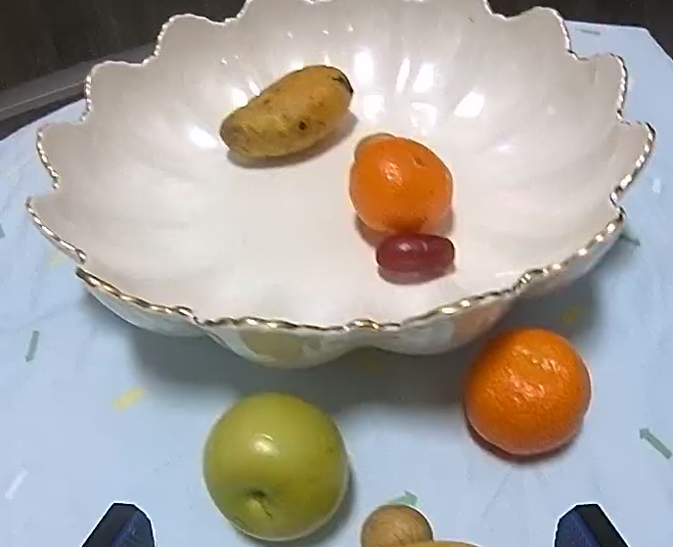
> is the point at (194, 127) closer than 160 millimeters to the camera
No
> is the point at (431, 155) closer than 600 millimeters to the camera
Yes
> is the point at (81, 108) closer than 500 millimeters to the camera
Yes
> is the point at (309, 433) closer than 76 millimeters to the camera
No
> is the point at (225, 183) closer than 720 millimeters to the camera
Yes
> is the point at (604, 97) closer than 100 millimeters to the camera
No
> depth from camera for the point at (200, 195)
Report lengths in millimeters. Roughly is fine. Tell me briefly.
Somewhere near 317 millimeters.
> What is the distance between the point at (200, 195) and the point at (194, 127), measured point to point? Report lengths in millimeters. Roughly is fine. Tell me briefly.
~50 millimeters
